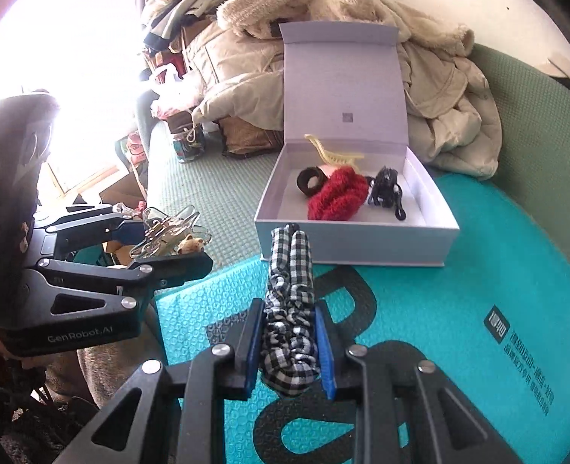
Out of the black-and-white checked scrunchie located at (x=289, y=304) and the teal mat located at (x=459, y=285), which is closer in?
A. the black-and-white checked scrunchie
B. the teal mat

A

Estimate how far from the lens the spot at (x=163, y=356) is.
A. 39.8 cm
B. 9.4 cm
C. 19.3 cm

C

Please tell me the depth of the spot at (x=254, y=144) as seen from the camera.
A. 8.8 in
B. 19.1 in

B

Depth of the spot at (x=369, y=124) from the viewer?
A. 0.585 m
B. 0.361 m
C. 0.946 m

B

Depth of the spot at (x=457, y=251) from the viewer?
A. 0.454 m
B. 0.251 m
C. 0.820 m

B

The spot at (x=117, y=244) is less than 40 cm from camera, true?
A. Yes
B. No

B

